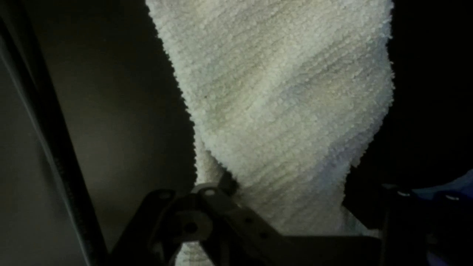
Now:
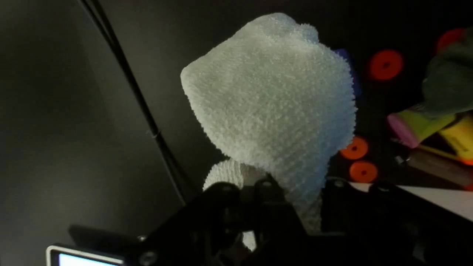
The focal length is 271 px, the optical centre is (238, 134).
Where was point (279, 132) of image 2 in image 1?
moved
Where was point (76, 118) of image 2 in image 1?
out of view
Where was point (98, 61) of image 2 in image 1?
out of view
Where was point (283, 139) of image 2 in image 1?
moved
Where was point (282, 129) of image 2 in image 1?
moved
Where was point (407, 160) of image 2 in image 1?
out of view
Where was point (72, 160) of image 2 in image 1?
out of view
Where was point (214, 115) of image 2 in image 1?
moved
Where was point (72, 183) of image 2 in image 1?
out of view
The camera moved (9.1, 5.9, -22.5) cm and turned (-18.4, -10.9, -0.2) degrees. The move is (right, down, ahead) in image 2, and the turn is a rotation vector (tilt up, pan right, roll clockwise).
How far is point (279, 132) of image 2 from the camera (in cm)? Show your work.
Match in image 1: it moved, so can't triangulate
Depth ≈ 13.2 cm
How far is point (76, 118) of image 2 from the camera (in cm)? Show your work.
Match in image 1: out of view, so can't triangulate
Depth ≈ 45.7 cm
